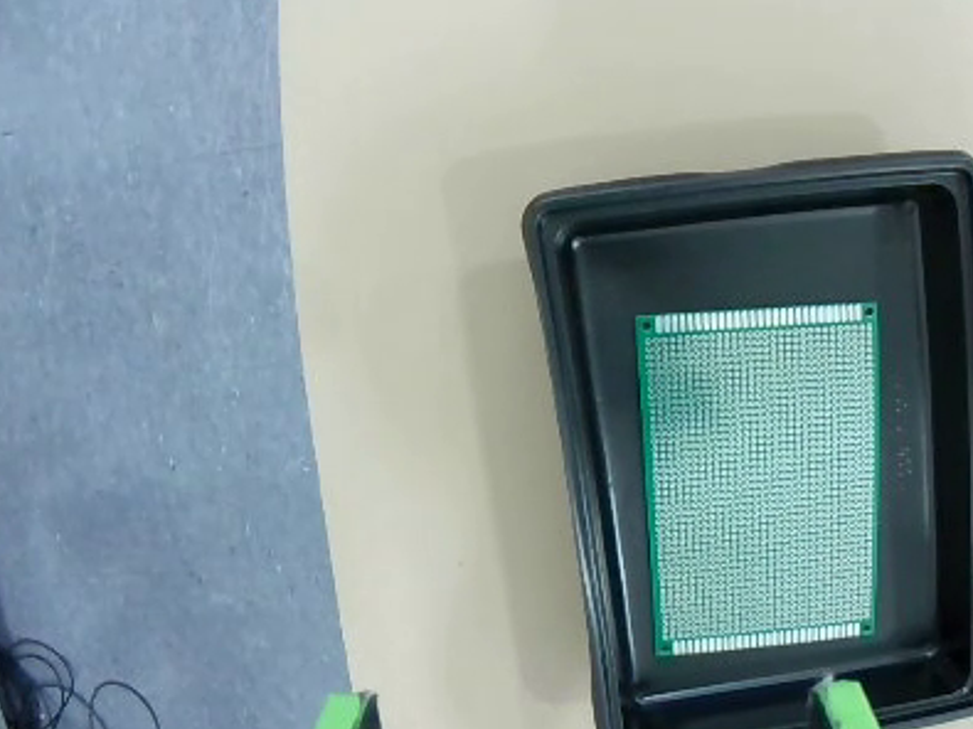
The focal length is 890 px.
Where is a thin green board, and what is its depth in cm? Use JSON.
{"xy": [757, 395], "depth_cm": 28.4}
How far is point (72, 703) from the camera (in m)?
1.270
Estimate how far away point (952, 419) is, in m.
0.274
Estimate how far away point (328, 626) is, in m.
1.237
